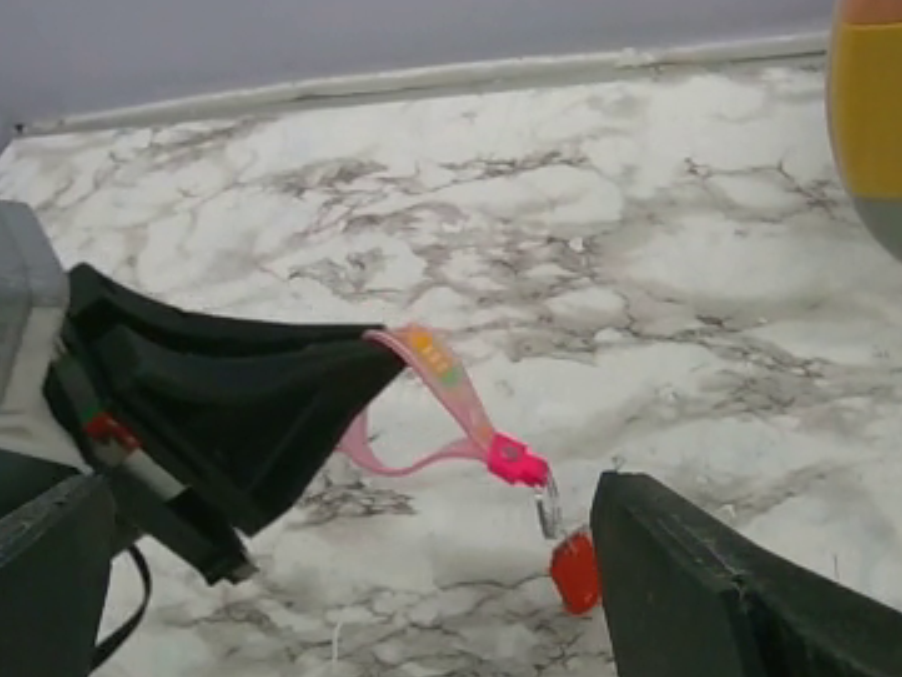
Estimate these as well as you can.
<question>Do we move right or left to line up with the pink plastic strap? Reply in plain English.</question>
<answer>The pink plastic strap? right.</answer>
<question>please estimate depth for the pink plastic strap
Give it in millimetres. Reply in plain English.</question>
<answer>It's 346mm away.</answer>
